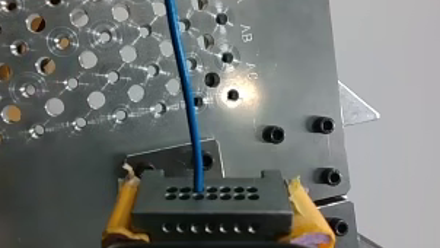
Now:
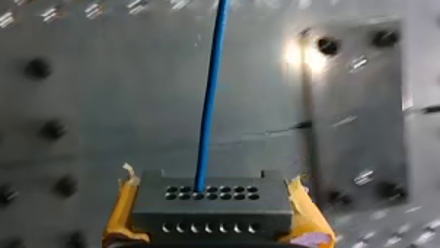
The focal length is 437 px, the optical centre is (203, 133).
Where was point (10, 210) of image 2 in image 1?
out of view
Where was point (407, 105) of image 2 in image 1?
hidden
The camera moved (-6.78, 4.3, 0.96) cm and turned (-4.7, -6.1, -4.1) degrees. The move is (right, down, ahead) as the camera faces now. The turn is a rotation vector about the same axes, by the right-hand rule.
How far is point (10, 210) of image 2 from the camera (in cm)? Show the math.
In image 1: out of view, so can't triangulate
Depth ≈ 22.0 cm
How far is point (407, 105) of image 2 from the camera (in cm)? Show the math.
In image 1: hidden, so can't triangulate
Depth ≈ 23.0 cm
